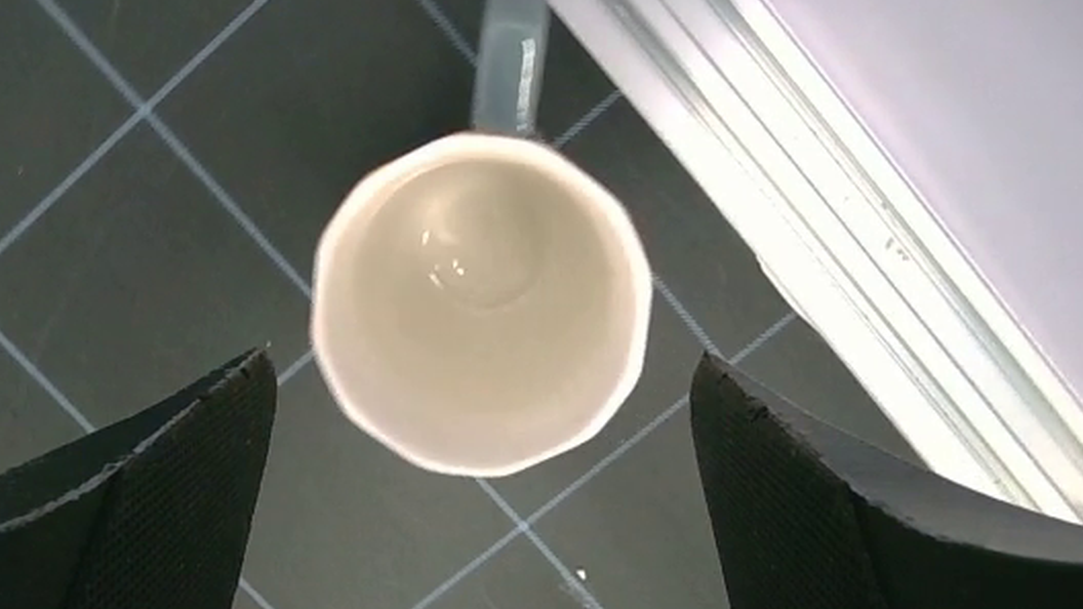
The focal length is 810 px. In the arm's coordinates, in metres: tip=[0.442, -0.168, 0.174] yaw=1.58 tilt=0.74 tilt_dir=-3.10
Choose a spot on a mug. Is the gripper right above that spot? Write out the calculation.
Mug: at (480, 310)
Spot straight below the gripper: (499, 270)
Gap right in the picture ≈ -0.006 m
Gap up in the picture ≈ -0.014 m
Picture right, in the arm's axes = (cos(yaw), sin(yaw)) = (cos(1.58), sin(1.58)) = (-0.009, 1.000)
Picture up, in the arm's axes = (-sin(yaw), cos(yaw)) = (-1.000, -0.009)
Move = gap right × picture right + gap up × picture up = -0.006 × (-0.009, 1.000) + (-0.014) × (-1.000, -0.009) = (0.014, -0.006) m
New position = tip + move = (0.442, -0.168) + (0.014, -0.006) = (0.456, -0.174) m
Distance to move = √(0.014² + (-0.006)²) = 0.015 m
Lined up (within 0.02 m)? 0.015 < 0.02, so yes
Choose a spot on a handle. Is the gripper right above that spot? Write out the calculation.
Handle: at (517, 17)
Spot straight below the gripper: (499, 270)
Gap right in the picture ≈ 0.006 m
Gap up in the picture ≈ 0.075 m
Picture right, in the arm's axes = (cos(yaw), sin(yaw)) = (cos(1.58), sin(1.58)) = (-0.009, 1.000)
Picture up, in the arm's axes = (-sin(yaw), cos(yaw)) = (-1.000, -0.009)
Move = gap right × picture right + gap up × picture up = 0.006 × (-0.009, 1.000) + 0.075 × (-1.000, -0.009) = (-0.075, 0.005) m
New position = tip + move = (0.442, -0.168) + (-0.075, 0.005) = (0.367, -0.163) m
Distance to move = √((-0.075)² + 0.005²) = 0.075 m
Lined up (within 0.02 m)? 0.075 ≥ 0.02, so no
